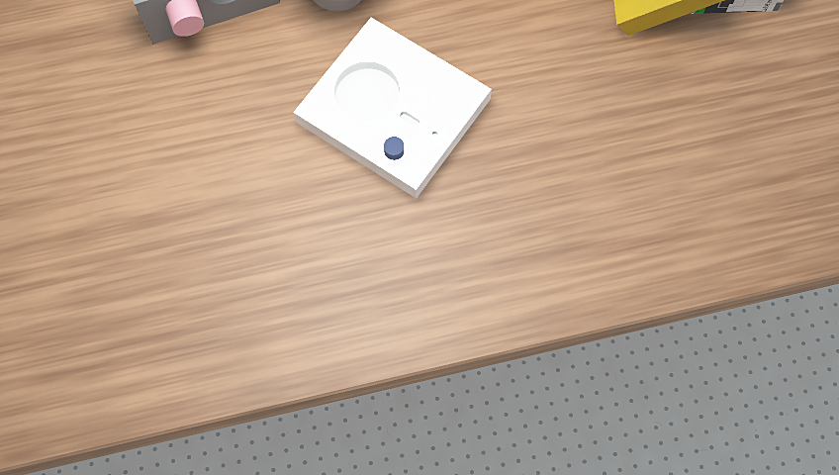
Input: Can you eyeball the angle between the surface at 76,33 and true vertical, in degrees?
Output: 90
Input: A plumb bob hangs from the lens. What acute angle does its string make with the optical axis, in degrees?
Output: 21
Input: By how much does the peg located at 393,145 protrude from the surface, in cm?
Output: 0.9
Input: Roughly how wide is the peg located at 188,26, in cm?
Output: 2.7
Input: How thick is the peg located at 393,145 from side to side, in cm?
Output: 1.7
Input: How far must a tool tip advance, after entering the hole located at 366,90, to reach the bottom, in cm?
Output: 1.2
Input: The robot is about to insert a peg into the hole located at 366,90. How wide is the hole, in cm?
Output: 5.5
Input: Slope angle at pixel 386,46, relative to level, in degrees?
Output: 0
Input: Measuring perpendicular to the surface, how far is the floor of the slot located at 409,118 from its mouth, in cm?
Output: 0.5
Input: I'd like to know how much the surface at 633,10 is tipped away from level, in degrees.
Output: 35
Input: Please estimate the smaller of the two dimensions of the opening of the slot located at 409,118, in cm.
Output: 0.7
